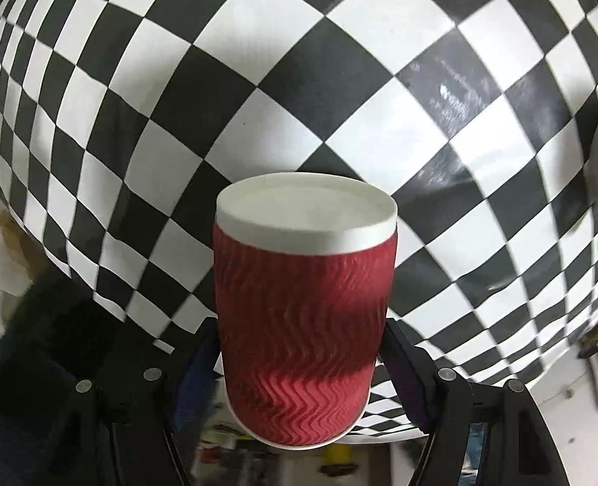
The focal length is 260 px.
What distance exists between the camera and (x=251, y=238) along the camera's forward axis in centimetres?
7.4

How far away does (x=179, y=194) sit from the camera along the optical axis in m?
0.147

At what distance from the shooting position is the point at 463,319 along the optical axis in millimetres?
206

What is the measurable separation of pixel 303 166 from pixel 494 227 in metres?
0.143

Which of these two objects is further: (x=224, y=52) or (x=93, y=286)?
(x=93, y=286)

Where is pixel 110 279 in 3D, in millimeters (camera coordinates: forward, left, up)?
(194, 177, -32)

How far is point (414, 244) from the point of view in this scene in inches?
6.40

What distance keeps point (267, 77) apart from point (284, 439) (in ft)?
0.566

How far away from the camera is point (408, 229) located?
0.156 metres

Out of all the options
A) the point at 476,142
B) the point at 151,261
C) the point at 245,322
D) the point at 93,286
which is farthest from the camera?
the point at 93,286

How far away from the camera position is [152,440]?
0.148 feet

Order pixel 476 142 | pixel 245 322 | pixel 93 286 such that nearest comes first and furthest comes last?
pixel 245 322 → pixel 476 142 → pixel 93 286

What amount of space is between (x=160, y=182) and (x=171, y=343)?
0.602 ft

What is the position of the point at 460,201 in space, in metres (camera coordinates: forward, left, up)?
(0.142, -0.103, 0.028)

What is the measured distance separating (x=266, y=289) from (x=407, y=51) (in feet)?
0.430

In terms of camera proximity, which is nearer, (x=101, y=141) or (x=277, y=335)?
(x=277, y=335)

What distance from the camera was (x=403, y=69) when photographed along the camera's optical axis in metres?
0.103

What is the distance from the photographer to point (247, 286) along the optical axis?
0.260 feet

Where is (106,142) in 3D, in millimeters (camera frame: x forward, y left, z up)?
(128, 127, 68)

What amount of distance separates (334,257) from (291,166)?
3.11 inches

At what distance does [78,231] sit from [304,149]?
206mm

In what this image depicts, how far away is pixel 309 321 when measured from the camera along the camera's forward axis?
7.8 cm

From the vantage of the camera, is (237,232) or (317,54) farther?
(317,54)
